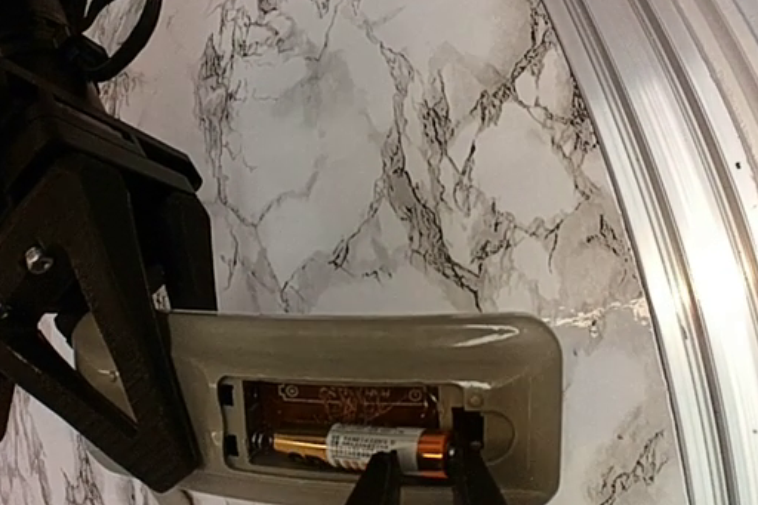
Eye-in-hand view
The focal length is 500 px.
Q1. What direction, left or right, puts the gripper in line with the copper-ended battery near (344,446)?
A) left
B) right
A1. A) left

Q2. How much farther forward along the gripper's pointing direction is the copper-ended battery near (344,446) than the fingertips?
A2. 0.007 m

